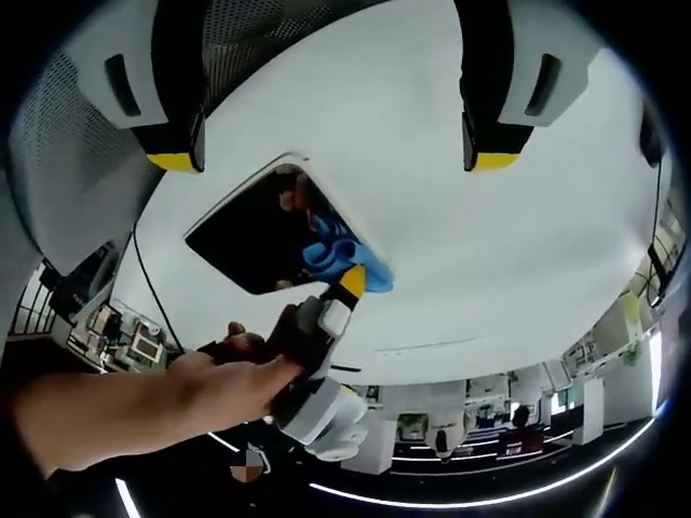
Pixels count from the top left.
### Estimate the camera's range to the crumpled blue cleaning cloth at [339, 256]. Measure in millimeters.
253 mm.

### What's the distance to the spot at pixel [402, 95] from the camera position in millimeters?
133 mm.

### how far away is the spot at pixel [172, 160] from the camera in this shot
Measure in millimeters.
Close to 79 mm.

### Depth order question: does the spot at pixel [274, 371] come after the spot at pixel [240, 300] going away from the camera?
Nope

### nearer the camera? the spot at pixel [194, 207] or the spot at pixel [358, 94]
Pretty sure it's the spot at pixel [358, 94].

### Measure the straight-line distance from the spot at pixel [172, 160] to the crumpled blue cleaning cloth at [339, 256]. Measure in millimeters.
roughly 196 mm

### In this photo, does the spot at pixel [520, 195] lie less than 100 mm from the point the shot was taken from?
Nope

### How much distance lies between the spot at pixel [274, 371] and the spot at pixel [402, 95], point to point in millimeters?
Looks like 232 mm.

